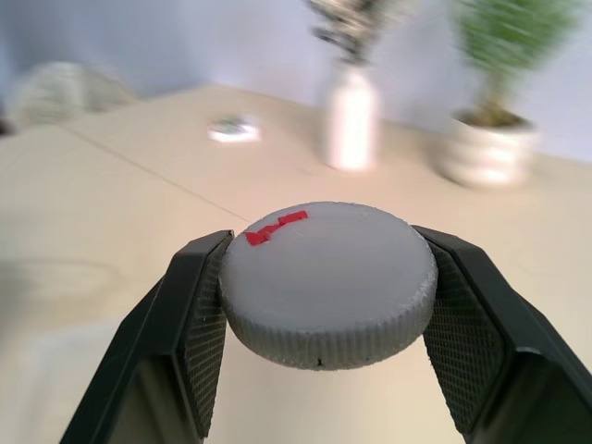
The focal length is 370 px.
**Question:** Does point column 215, row 335 lie farther from the camera than point column 215, row 137?
**Answer:** No.

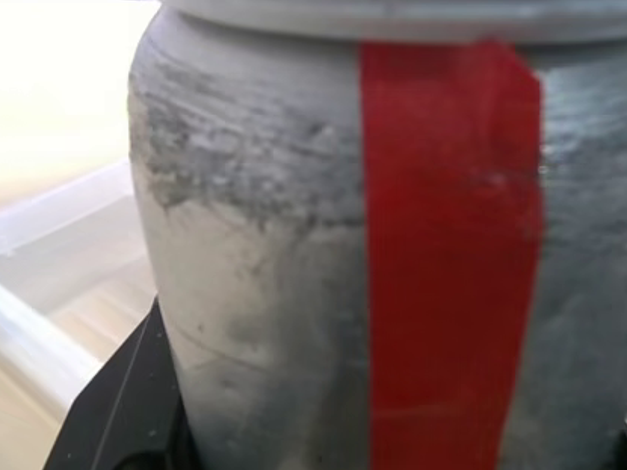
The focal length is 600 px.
**Question:** Does point column 526, row 209 lie farther from the camera than point column 76, row 301?
**Answer:** No.

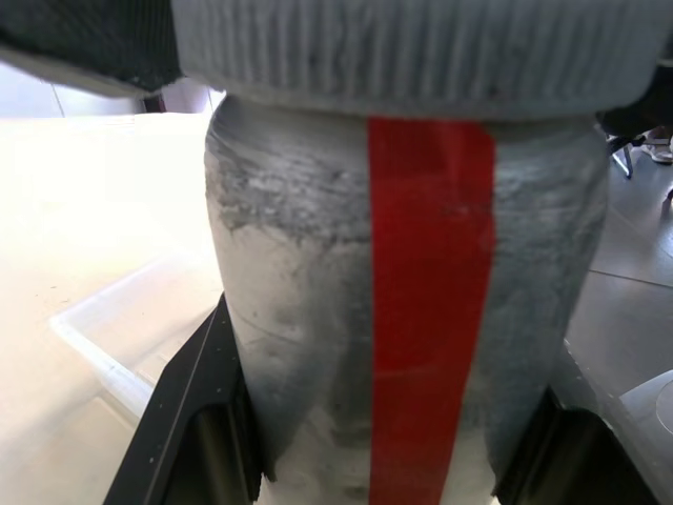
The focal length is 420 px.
**Question:** Does point column 17, row 435 lie farther from the camera than point column 544, row 429?
**Answer:** Yes.

